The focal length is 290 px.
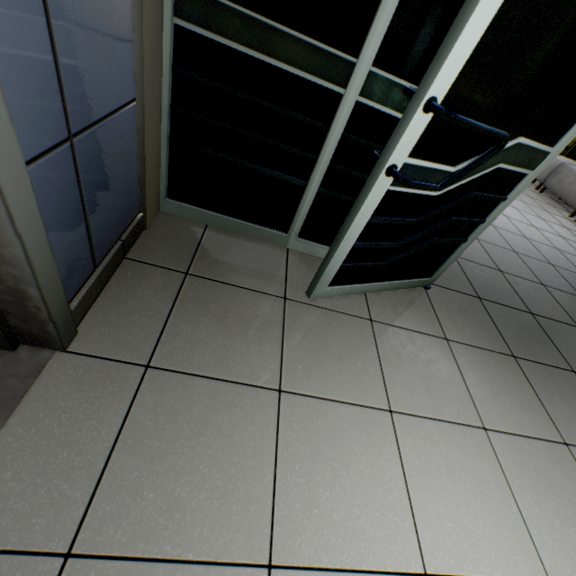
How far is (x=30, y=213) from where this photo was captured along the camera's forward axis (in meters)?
0.65

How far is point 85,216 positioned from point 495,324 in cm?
238

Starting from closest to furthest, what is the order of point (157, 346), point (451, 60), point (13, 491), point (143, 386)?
1. point (13, 491)
2. point (451, 60)
3. point (143, 386)
4. point (157, 346)

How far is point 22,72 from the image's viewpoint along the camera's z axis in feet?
1.92

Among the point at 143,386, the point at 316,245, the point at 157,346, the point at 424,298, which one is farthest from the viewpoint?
the point at 424,298

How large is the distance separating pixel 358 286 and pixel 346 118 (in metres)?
0.84

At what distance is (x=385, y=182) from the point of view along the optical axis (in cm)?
109

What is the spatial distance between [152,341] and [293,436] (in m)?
0.64

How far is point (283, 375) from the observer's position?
1.19m

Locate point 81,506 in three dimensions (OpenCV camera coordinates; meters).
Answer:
(-0.54, 0.57, 0.75)

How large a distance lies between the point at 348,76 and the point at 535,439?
1877mm

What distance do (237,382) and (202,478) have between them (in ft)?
1.06

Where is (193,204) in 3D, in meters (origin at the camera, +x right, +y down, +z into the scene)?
(-0.54, -0.48, 1.64)

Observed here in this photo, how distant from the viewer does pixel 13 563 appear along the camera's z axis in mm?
652

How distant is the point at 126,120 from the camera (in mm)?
1054

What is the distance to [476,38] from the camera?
0.80 meters

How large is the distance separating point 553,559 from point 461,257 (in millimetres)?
2015

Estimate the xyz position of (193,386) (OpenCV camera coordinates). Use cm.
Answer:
(-34, 36, 104)

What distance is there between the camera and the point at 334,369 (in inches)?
50.9

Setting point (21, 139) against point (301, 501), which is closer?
point (21, 139)

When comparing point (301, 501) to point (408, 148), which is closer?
point (301, 501)

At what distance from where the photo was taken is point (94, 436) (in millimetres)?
854

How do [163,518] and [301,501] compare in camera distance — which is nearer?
[163,518]
